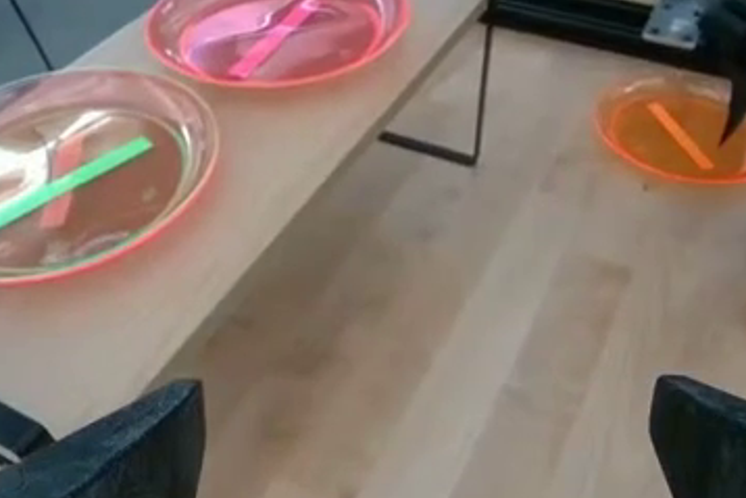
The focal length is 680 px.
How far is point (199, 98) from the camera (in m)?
0.36
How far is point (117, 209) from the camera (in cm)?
30.8
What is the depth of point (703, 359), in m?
0.43
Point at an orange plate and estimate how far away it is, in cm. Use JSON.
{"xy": [663, 113], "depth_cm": 59.5}
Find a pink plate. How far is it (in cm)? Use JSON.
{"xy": [278, 19], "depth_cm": 41.8}
